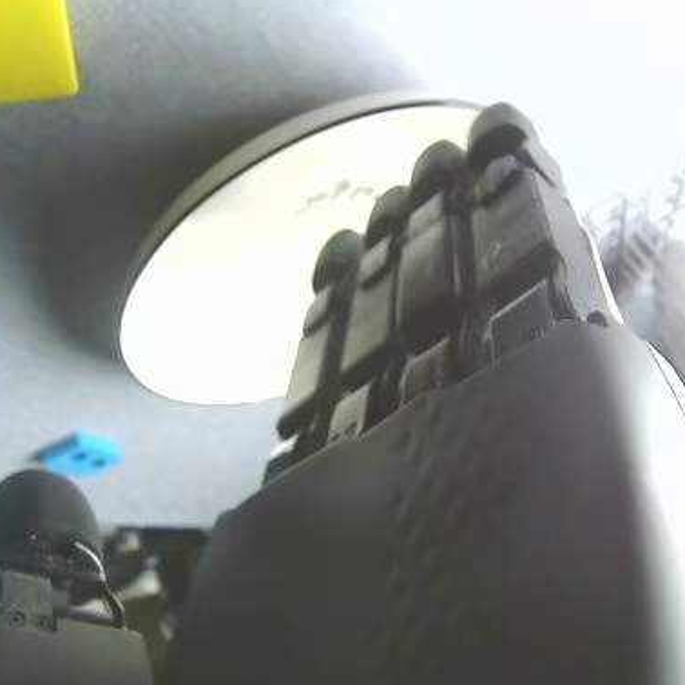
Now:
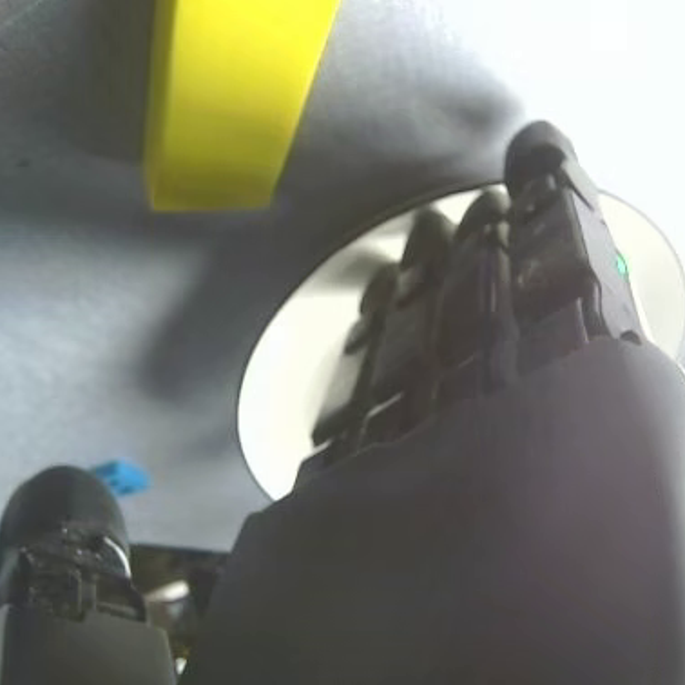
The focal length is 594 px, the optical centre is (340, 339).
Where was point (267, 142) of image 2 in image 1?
[36, 7]
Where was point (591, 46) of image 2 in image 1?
out of view
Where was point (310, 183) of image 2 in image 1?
[144, 73]
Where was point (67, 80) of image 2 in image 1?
out of view
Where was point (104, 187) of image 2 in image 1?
out of view
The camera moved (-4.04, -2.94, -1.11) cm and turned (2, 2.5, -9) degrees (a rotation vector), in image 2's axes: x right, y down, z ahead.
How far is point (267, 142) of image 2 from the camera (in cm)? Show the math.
Match in image 1: (36, 7)
Lens distortion: small
With the camera's turn undone = (36, 7) rotated by (-2, -2.5, 9) degrees = (64, -18)
Parallax in x = 64 - 267 = -203 px
Pixels from centre = 64 - 340 = -276 px
Depth = (focal length * move right - pixels from centre * move ahead) / parallax = (594 * (-4.04) - (-276) * (-1.11)) / (-203) = (-2399.76 - 306.36) / (-203) = -2706.12 / (-203) = 13.3 cm
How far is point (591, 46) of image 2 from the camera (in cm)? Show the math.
Match in image 1: out of view, so can't triangulate
Estimated depth: about 16.3 cm
